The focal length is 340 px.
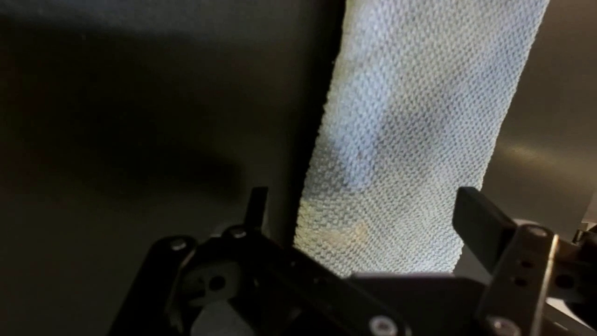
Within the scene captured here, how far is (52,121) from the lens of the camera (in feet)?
0.348

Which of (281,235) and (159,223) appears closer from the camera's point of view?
(159,223)

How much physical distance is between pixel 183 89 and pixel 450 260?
0.259 m

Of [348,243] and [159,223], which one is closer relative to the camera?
[159,223]

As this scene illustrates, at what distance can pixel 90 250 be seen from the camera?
127 mm

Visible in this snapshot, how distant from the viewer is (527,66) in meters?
0.269

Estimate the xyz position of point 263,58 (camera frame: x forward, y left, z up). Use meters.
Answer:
(0.138, 0.015, 0.045)

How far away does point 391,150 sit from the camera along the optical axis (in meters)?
0.197

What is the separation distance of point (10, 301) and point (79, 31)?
0.095m

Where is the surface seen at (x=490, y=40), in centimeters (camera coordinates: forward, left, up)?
(21.3, -11.8, 8.0)

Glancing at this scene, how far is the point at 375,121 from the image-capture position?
0.584 feet

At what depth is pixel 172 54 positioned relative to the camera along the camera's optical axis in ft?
0.390

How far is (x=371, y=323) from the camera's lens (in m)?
0.069

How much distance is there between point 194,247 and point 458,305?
78 millimetres

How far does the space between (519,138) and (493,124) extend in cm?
8.3

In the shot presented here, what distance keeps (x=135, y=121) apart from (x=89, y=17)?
0.034 m

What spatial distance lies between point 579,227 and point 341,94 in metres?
0.668

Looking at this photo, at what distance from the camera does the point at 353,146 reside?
0.176 meters

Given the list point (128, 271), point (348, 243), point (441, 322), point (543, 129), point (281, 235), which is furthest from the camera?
point (543, 129)

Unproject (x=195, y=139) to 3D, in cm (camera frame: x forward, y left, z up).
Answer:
(13.5, 4.2, 1.2)

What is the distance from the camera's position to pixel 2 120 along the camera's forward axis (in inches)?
3.91

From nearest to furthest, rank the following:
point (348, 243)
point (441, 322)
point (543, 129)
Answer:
1. point (441, 322)
2. point (348, 243)
3. point (543, 129)

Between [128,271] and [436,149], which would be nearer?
[128,271]
